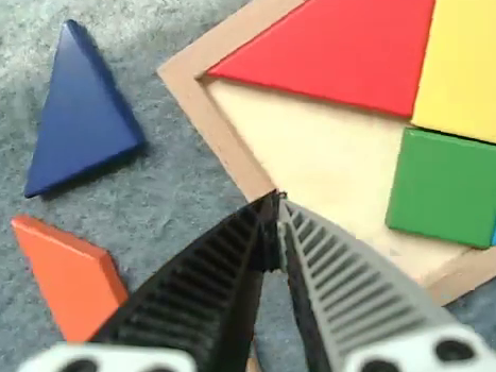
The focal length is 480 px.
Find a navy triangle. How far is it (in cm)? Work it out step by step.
Pixel: (90, 129)
Endpoints: (44, 107), (141, 129)
Span in pixels = √((141 - 44)² + (129 - 107)²) = 99 px
Actual span ≈ 3.2 cm
Distance = focal length × actual span / span in pixels = 480 × 3.2 / 99 = 15.5 cm
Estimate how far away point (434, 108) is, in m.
0.158
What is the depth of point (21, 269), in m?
0.182
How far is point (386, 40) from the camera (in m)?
0.156
